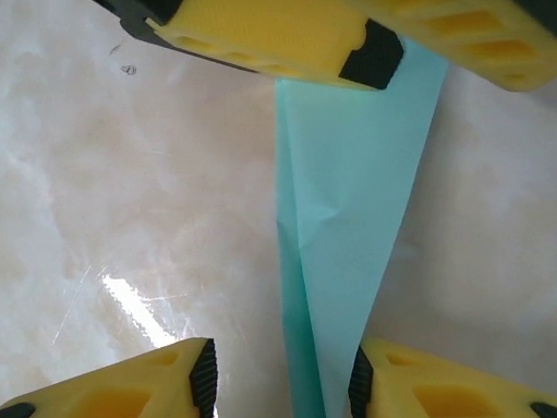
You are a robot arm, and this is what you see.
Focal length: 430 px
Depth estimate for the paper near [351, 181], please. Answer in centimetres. 11.9 centimetres
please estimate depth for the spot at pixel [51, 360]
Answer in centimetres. 12.9 centimetres
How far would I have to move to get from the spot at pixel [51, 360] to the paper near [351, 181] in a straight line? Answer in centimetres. 10.4 centimetres
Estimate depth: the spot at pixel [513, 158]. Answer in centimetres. 11.1 centimetres
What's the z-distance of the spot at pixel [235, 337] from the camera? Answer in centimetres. 11.9 centimetres
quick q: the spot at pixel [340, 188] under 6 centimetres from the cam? No
